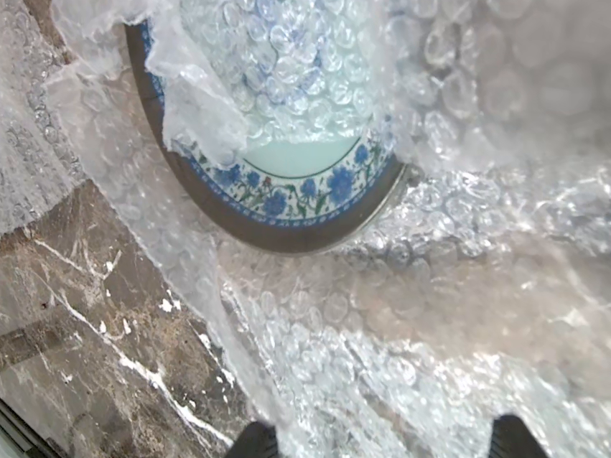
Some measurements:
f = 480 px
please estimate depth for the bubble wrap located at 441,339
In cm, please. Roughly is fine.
approx. 16 cm
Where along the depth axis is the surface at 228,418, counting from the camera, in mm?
approx. 286 mm
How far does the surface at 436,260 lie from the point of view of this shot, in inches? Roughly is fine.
approx. 6 in
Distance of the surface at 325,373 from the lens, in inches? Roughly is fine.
approx. 8 in
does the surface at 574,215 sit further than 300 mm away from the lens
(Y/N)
N
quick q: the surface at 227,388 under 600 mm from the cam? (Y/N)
Y
